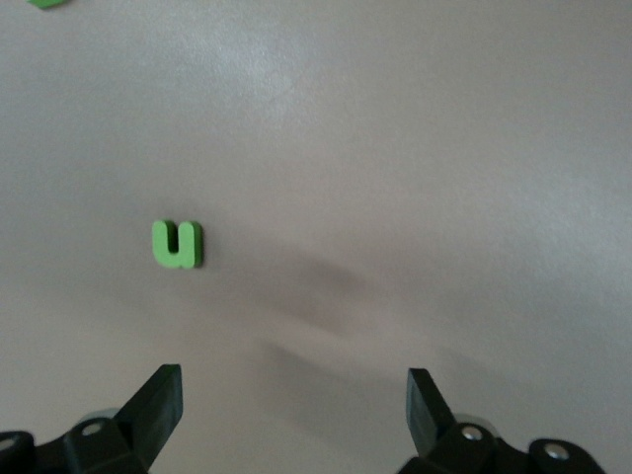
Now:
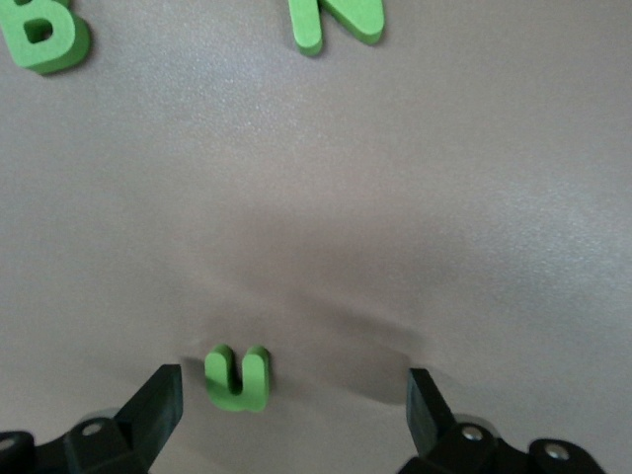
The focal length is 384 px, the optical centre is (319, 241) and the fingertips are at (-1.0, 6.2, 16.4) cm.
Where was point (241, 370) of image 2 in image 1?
[178, 234]
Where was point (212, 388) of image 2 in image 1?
[156, 247]
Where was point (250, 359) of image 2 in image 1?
[183, 226]
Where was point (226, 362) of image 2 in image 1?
[167, 229]
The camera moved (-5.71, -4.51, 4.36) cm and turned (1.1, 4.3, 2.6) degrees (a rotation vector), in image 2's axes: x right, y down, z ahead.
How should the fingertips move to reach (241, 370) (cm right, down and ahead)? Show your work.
Match in image 1: (178, 234)
Lens distortion: small
With the camera's turn undone = (178, 234) rotated by (-1.1, -4.3, -2.6) degrees = (144, 249)
Shift in y = 249 - 370 = -121 px
Pixels from centre = 249 - 241 = 8 px
Depth = (focal length * move down - pixels from centre * move ahead) / shift = (384 * (-4.51) - 8 * 4.36) / (-121) = (-1731.84 - 34.88) / (-121) = -1766.72 / (-121) = 14.6 cm
Right of the camera = (x - centre x) * depth / focal length = (241 - 319) * 14.6 / 384 = -3.0 cm
Down from the camera = (y - centre y) * depth / focal length = (370 - 241) * 14.6 / 384 = 4.9 cm
Offset = (right, down, depth) - fingertips = (-3.0, 4.9, 14.6) - (-1.0, 6.2, 16.4) = (-2.0, -1.3, -1.8) cm
Is that point where the fingertips would close? maybe
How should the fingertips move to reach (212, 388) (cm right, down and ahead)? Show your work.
Match in image 1: (156, 247)
Lens distortion: small
With the camera's turn undone = (156, 247) rotated by (-1.1, -4.3, -2.6) degrees = (121, 263)
Shift in y = 263 - 388 = -125 px
Pixels from centre = 263 - 241 = 22 px
Depth = (focal length * move down - pixels from centre * move ahead) / shift = (384 * (-4.51) - 22 * 4.36) / (-125) = (-1731.84 - 95.92) / (-125) = -1827.76 / (-125) = 14.6 cm
Right of the camera = (x - centre x) * depth / focal length = (212 - 319) * 14.6 / 384 = -4.1 cm
Down from the camera = (y - centre y) * depth / focal length = (388 - 241) * 14.6 / 384 = 5.6 cm
Offset = (right, down, depth) - fingertips = (-4.1, 5.6, 14.6) - (-1.0, 6.2, 16.4) = (-3.1, -0.6, -1.8) cm
Is that point where the fingertips would close? maybe
